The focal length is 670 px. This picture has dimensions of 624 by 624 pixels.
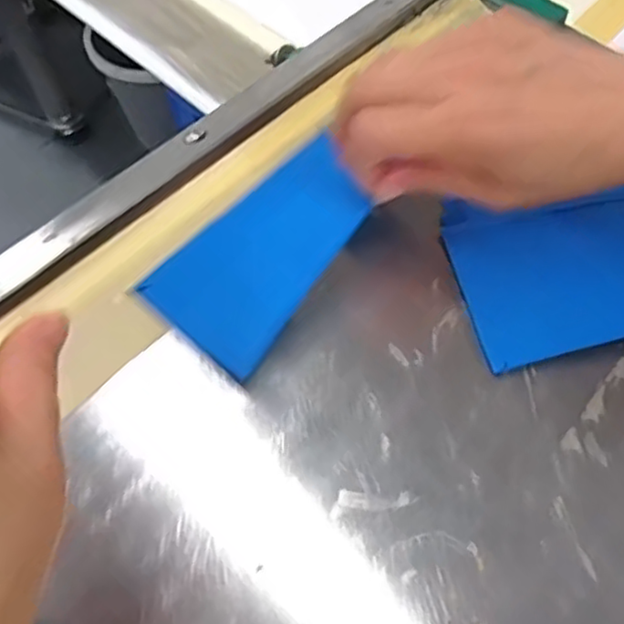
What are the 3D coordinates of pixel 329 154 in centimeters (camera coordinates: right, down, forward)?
(0.8, -7.2, 30.6)

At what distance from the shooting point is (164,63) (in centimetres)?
76.5

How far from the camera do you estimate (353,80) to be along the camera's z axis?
0.270 m

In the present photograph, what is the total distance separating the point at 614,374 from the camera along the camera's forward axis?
0.292m

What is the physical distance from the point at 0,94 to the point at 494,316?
5.406ft

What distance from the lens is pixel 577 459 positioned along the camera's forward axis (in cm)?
27.8

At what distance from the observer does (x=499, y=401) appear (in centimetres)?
28.9

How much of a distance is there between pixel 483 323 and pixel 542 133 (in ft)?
0.309

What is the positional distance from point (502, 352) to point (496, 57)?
0.415 ft

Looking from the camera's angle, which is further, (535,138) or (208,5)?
(208,5)

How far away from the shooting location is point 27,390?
18.1 cm

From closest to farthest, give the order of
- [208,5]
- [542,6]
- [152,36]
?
[542,6] → [208,5] → [152,36]

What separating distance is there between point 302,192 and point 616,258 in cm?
15.2

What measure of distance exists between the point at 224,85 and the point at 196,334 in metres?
0.476

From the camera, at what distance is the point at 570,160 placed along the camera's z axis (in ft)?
0.823

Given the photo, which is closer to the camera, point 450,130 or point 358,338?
point 450,130

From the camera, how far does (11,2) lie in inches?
55.07

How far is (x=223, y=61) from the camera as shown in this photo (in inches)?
26.51

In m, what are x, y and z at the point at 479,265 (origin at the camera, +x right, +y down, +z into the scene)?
(0.079, -0.022, 0.311)

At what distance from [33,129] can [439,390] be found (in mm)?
1555

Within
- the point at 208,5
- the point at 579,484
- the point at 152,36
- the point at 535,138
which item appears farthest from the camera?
the point at 152,36

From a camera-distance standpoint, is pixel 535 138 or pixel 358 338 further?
pixel 358 338

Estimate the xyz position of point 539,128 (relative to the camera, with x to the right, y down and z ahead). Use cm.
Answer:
(8.4, -6.8, 24.0)
